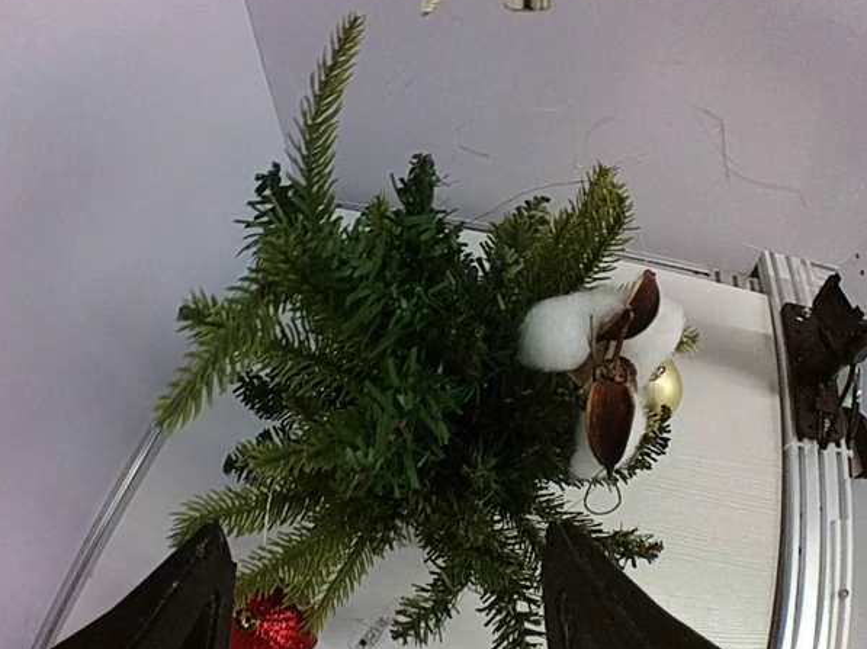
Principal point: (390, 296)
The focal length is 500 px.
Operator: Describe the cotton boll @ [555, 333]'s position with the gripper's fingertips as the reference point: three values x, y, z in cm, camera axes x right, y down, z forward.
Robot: (5.5, -4.1, 6.6)
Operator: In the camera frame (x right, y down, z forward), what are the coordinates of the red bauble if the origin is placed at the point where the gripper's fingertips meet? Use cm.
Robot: (-5.6, 9.9, 9.7)
